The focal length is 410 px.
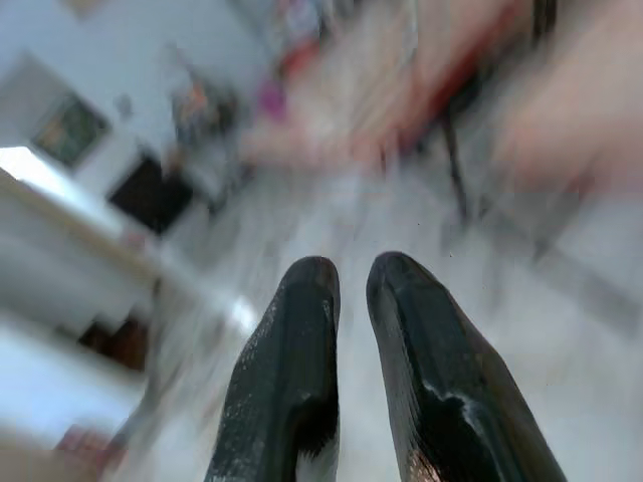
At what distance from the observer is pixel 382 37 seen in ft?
2.830

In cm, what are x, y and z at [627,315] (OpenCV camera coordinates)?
(63.7, 15.9, 85.6)

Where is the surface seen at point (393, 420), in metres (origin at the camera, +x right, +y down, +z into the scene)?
(0.013, 0.034, 0.078)

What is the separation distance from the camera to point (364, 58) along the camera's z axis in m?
0.832

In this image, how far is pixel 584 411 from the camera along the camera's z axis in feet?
2.672

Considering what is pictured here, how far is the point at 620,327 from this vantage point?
33.55 inches

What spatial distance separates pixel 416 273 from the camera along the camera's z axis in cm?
8.3

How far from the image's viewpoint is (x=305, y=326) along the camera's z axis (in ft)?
0.218

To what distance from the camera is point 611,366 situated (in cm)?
82.6

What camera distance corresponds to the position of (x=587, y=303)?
3.044ft

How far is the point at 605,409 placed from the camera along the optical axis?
2.615 ft
